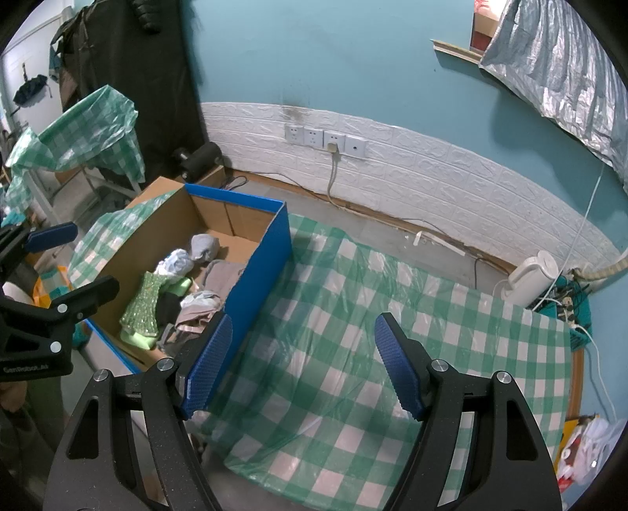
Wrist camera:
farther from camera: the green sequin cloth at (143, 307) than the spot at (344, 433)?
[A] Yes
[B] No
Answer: A
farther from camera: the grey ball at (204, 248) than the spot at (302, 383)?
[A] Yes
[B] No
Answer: A
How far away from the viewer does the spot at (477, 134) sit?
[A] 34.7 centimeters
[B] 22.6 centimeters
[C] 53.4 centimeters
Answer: C
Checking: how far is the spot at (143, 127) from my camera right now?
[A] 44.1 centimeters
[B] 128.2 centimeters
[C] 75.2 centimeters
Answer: C
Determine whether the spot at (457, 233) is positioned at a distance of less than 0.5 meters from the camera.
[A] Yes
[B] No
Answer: B
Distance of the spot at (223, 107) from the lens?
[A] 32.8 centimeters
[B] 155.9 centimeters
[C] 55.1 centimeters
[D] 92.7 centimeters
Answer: D
